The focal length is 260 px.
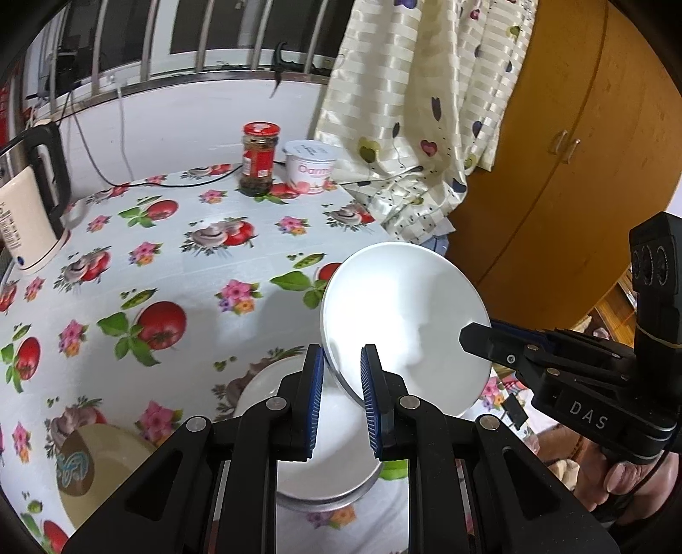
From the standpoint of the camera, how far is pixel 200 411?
0.206 m

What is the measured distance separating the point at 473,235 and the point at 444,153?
0.467m

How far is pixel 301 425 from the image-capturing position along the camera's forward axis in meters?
0.072

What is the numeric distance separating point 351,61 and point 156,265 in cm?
61.7

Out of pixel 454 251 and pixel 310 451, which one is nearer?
pixel 310 451

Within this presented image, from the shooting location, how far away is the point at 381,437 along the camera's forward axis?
0.221ft

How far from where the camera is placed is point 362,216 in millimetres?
480

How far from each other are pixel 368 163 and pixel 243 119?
347 mm

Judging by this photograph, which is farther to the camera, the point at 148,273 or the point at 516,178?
the point at 516,178

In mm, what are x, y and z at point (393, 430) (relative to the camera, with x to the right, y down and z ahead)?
(16, 43, 69)

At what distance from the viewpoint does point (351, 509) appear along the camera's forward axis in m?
0.176

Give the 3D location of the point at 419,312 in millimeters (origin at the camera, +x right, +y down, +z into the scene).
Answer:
(56, 18, 177)

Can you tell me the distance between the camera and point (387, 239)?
446 millimetres

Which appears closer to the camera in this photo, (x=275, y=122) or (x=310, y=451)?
(x=310, y=451)

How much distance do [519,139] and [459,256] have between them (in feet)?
1.838

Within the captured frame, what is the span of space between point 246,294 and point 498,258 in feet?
3.022

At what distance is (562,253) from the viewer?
63.2 cm

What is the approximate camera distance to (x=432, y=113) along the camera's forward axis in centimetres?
51.8

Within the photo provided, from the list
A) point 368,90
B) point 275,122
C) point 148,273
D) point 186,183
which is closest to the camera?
point 148,273

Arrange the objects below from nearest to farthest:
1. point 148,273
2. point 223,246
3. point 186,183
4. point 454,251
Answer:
point 148,273 < point 223,246 < point 186,183 < point 454,251

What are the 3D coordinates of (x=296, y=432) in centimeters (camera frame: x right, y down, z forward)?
(-1.3, 4.4, 6.9)

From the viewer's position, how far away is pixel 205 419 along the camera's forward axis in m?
0.067

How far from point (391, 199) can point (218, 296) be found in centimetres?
49.8
